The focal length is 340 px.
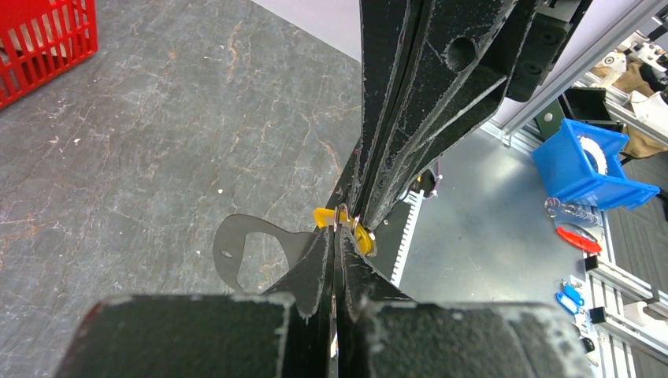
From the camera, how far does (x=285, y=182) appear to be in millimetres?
550

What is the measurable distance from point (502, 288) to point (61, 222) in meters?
0.662

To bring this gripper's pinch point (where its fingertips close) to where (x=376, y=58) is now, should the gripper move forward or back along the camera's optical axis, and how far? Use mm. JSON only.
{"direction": "back", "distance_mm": 42}

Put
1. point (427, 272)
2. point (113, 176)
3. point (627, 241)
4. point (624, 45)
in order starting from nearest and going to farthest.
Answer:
point (113, 176), point (427, 272), point (624, 45), point (627, 241)

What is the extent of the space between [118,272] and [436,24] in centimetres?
45.1

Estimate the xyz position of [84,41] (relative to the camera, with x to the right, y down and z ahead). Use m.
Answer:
(-0.383, -0.223, 0.506)

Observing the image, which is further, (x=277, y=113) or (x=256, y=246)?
(x=277, y=113)

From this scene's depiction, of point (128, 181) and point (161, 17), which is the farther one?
point (161, 17)

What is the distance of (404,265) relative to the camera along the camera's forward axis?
1.786ft

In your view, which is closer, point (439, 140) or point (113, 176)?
point (439, 140)

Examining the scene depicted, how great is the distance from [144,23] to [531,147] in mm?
895

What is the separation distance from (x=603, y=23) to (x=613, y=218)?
7.097 ft

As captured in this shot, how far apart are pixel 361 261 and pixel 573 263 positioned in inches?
29.86

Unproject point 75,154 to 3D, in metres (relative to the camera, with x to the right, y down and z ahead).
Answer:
(-0.358, -0.047, 0.456)

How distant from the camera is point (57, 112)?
47.9 cm

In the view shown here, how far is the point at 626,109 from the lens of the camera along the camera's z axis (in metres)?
1.111

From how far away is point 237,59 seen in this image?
65.7 cm

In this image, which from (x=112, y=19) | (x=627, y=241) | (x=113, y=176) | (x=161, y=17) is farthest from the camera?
(x=627, y=241)

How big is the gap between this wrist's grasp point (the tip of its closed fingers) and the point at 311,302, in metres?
0.078

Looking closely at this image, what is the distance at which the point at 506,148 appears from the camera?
0.808m

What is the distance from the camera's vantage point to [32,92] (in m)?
0.481

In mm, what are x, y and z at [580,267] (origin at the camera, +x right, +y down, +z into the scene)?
(491, 158, 685)

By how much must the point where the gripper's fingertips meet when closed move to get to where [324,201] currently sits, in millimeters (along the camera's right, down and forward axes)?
(-22, 0, 409)

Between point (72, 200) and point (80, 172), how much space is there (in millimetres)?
43

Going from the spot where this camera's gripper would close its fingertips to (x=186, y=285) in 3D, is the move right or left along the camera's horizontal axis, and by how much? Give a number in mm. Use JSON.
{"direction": "left", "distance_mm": 190}

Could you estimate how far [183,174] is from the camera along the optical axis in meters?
0.496

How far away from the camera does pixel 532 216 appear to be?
715 mm
